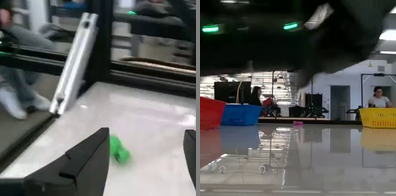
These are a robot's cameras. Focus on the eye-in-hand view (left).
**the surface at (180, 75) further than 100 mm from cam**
Yes.

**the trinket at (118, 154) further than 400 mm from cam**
No.

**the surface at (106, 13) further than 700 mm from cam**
No.

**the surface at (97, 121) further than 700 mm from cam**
No.

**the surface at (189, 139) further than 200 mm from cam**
No.

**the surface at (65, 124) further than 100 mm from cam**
Yes.

